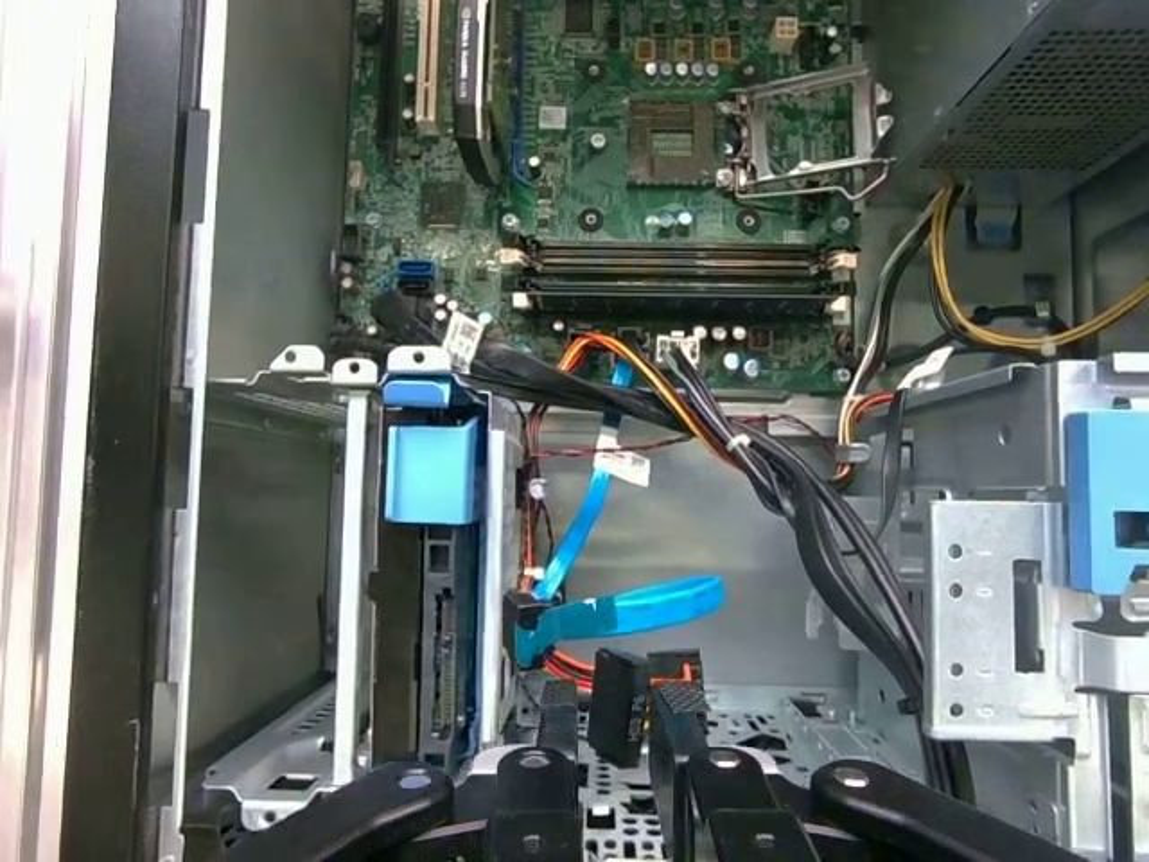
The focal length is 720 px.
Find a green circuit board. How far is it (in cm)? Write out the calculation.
Position in the image: (607, 76)
Edges: (347, 196), (841, 196)
Apparent size = 841 - 347 = 494 px
True size ~ 23.5 cm
Distance from the camera = focal length * true size / apparent size = 720 * 23.5 / 494 = 34.3 cm
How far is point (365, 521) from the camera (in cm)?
19.8
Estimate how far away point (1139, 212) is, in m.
0.30
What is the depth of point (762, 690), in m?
0.34
